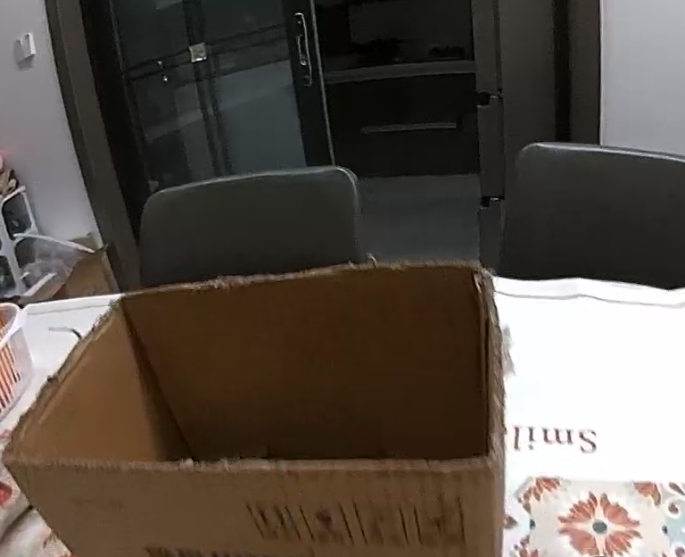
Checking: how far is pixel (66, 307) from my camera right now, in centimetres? approximately 79.0cm
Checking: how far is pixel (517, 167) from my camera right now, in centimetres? approximately 73.9cm
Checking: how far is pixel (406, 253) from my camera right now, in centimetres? approximately 245.9cm
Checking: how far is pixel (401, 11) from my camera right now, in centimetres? approximately 313.2cm
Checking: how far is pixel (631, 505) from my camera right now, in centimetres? approximately 29.2cm
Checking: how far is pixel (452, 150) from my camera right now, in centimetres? approximately 325.0cm
